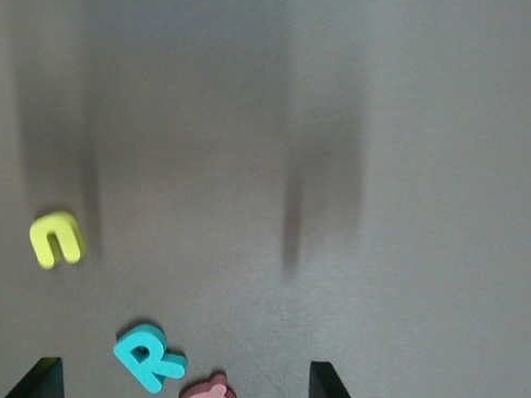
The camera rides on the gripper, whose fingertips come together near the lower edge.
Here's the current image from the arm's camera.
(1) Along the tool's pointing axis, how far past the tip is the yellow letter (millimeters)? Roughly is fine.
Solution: 48
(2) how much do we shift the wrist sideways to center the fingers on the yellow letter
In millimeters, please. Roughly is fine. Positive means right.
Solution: -69
